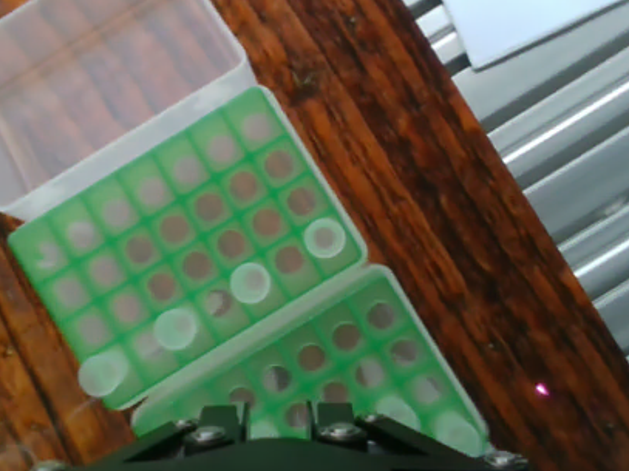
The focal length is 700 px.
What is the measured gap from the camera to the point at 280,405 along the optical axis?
282 mm

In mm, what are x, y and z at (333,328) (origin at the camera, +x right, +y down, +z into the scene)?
(7, 37, 282)

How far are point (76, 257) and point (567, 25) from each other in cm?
31.2

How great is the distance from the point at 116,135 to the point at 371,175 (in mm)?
154

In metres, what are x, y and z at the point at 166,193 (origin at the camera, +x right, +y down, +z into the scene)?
(-0.060, -0.017, 0.278)

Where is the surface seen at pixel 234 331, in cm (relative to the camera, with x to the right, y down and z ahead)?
(-3.2, 3.8, 27.8)

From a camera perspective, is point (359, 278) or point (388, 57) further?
point (388, 57)

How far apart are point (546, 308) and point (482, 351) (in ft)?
0.150

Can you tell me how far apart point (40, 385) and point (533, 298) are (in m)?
0.300

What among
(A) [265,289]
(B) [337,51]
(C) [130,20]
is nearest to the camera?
(A) [265,289]

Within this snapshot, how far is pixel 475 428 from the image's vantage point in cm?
28.1

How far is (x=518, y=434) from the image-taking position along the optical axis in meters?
0.427

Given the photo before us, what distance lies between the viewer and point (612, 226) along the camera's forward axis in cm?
42.6

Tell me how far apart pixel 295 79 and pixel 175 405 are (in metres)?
0.214

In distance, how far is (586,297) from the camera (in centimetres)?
42.5

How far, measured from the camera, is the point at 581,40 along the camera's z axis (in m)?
0.419

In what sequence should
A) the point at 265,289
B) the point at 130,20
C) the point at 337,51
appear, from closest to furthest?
the point at 265,289
the point at 130,20
the point at 337,51

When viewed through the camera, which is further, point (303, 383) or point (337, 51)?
point (337, 51)

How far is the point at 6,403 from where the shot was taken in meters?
0.418

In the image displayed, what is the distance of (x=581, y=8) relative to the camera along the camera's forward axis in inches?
16.42

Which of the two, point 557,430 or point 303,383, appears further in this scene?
point 557,430

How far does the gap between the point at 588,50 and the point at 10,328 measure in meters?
0.383

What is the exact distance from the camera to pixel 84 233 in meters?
0.278
